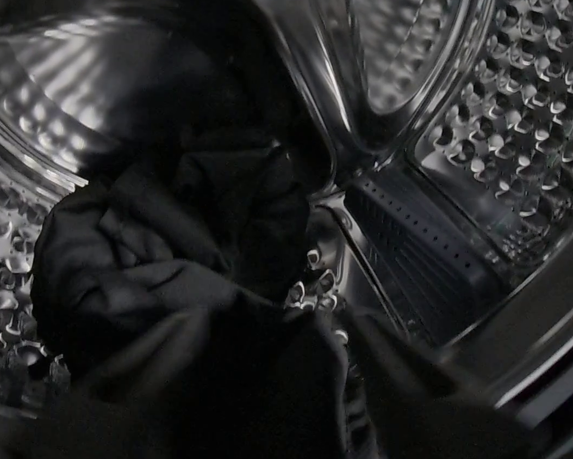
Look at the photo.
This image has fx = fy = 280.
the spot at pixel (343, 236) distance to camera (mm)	276
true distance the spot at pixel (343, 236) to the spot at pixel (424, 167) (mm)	106
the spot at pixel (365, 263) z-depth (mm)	253
